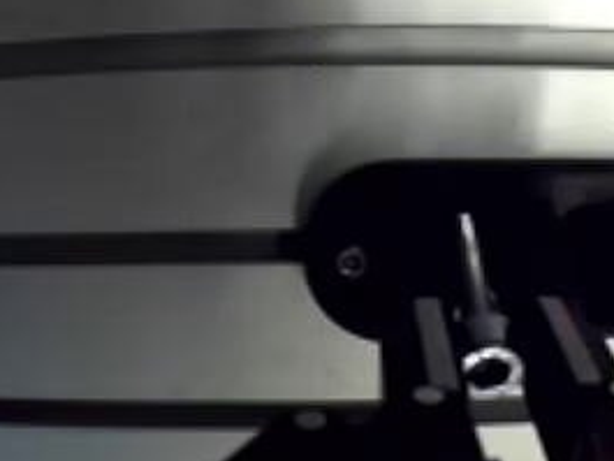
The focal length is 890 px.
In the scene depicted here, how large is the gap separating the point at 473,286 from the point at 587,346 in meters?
0.036

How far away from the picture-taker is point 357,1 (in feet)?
0.653

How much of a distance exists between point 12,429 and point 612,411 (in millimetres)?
178

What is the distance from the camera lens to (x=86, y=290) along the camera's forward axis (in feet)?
0.746

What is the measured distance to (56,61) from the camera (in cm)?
21.1

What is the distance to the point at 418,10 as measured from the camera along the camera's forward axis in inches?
7.85

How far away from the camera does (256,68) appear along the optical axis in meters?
0.206

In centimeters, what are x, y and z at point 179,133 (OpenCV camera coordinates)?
(-3.1, -2.3, 21.2)

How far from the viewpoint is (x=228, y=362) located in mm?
234

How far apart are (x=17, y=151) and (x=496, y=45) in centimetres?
12.1

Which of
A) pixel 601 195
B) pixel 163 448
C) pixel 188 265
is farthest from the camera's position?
pixel 163 448

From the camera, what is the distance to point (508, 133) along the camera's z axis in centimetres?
21.0

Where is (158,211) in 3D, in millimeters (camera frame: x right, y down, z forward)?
(-37, -5, 219)

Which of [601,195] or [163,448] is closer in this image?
[601,195]

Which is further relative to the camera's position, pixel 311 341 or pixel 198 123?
pixel 311 341

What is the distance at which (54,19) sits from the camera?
0.661 feet

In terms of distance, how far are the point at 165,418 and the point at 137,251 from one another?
0.164 ft

